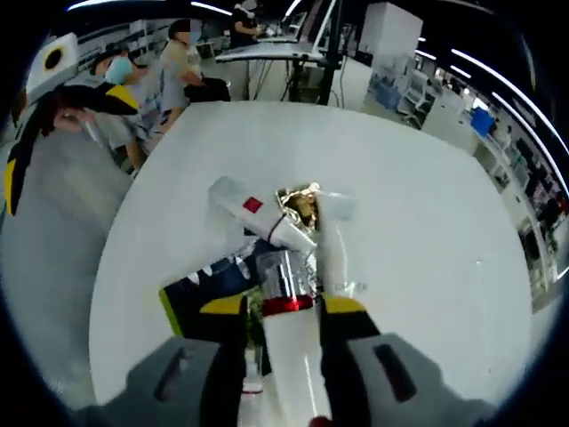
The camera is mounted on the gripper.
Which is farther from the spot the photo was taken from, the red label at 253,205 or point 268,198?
point 268,198
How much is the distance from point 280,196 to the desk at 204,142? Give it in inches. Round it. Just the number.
7
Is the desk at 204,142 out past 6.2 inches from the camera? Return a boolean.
true
